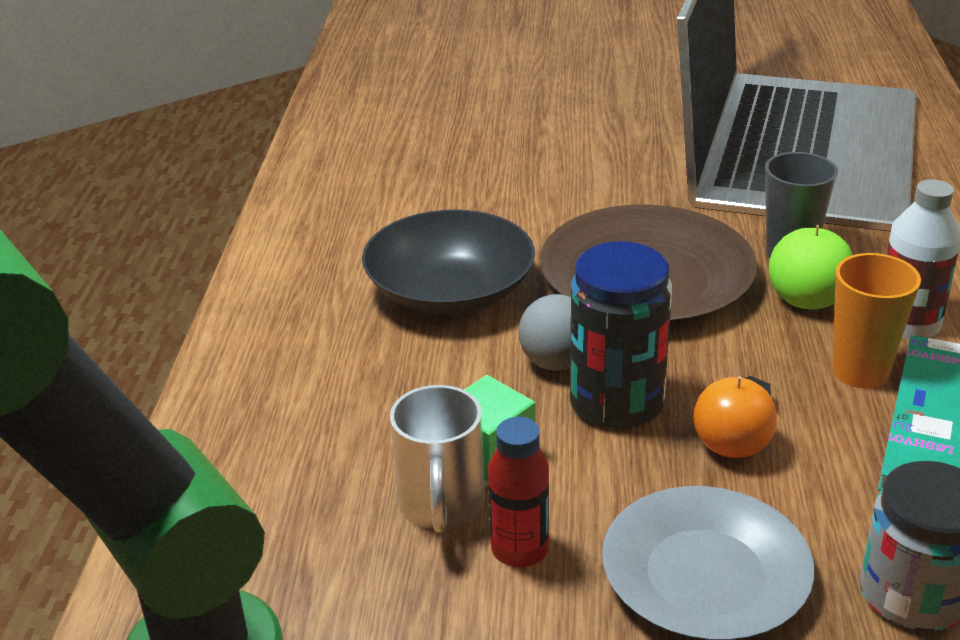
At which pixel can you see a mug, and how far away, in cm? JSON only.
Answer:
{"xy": [440, 460], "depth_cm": 90.6}

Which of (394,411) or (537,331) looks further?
(537,331)

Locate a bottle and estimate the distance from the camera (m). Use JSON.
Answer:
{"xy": [928, 253], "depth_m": 1.081}

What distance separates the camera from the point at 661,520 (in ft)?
3.086

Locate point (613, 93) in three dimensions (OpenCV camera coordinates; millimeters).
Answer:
(167, -283, 1570)

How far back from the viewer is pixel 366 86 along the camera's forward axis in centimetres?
161.0

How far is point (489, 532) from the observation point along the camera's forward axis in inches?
37.42

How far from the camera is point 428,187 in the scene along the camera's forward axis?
1.389 metres

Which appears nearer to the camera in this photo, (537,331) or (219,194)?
(537,331)

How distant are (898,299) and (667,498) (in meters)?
0.255

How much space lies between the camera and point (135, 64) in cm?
348.7

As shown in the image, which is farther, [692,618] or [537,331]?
[537,331]

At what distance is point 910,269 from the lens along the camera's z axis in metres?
1.046

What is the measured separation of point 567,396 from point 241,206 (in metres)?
2.150

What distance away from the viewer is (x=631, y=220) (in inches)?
50.61

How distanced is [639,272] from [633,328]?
0.144ft

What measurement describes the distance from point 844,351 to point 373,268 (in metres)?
0.438

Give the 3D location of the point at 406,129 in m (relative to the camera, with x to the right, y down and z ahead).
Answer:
(-0.088, -0.228, 1.506)

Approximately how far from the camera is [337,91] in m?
1.600
